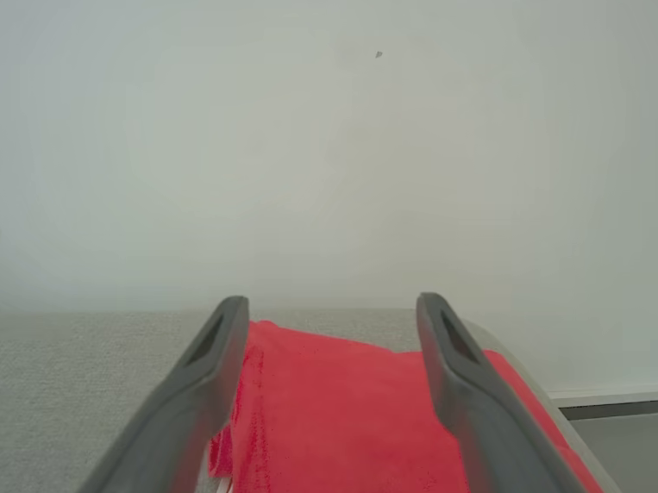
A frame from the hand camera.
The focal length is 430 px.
[request] How far would I have to move to get from the garment at (347, 461) to the pale wall at (347, 127) in a straight line? [meters] Number only.
[reply] 0.323
[request] How far would I have to move to get from the surface at (218, 117) to the surface at (429, 252) in a straight line? [meters] Number only.
[reply] 0.266
[request] How far would I have to move to get from the surface at (9, 453) to the surface at (625, 328) in a straight line? [meters] Number only.
[reply] 0.687
[request] How far would I have to move to get from the surface at (356, 273) to the surface at (275, 299) in a straight line? [meters] Number only.
[reply] 0.100
[request] farther from camera: the pale wall at (347, 127) or the garment at (347, 461)?
[reply] pale wall
[request] Compute the depth of the surface at (356, 273) in camera coordinates. [meters] Number only.
[reply] 0.495
[request] Say the depth of the surface at (234, 40). [meters] Number only.
[reply] 0.394
[request] Determine whether the surface at (275, 299) is positioned at a distance of less than 1.2 metres from the camera. (Y/N)
[reply] Y.
